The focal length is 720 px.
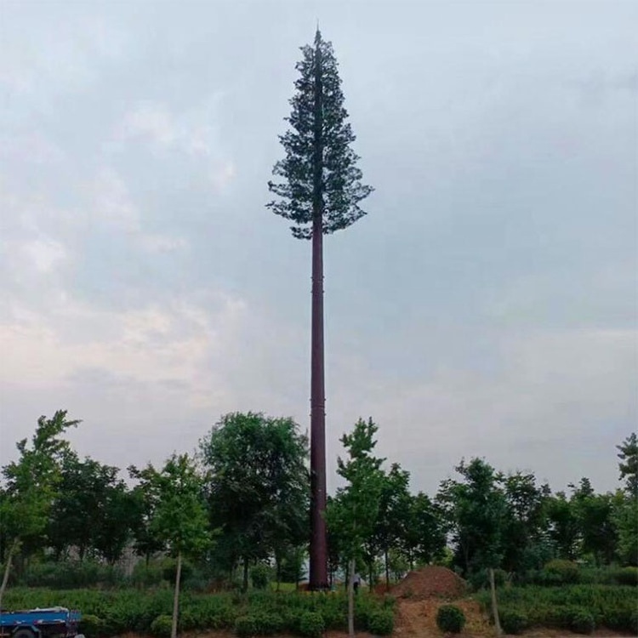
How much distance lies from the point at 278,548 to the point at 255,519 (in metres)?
1.56

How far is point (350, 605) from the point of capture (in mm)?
19172

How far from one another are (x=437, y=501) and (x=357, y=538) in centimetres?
1039

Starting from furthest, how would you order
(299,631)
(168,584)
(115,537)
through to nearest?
1. (115,537)
2. (168,584)
3. (299,631)

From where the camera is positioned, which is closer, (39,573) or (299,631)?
(299,631)

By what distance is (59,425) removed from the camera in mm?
20656

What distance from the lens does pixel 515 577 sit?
24.9 meters

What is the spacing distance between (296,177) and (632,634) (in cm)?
2305

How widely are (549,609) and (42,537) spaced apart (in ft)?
68.3

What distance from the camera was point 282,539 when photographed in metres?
28.8

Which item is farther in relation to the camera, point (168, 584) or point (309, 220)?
point (309, 220)

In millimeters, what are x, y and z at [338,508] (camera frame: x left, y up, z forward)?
(-583, -5519, 21000)

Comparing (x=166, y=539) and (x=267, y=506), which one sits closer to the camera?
(x=166, y=539)

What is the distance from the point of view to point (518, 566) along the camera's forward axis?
2495 cm

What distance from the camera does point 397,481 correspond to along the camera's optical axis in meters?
30.2

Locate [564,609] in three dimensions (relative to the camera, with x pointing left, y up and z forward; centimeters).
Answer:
(-704, -833, 2066)

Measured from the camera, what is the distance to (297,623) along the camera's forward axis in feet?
66.7

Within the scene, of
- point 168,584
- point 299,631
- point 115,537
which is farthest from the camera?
point 115,537

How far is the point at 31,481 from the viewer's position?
20219 mm

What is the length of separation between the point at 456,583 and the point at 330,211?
17252 mm

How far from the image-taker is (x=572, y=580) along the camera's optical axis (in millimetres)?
24766

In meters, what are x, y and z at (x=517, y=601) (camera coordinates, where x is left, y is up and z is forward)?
(-5.97, -8.51, 21.66)

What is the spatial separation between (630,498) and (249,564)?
1502 centimetres
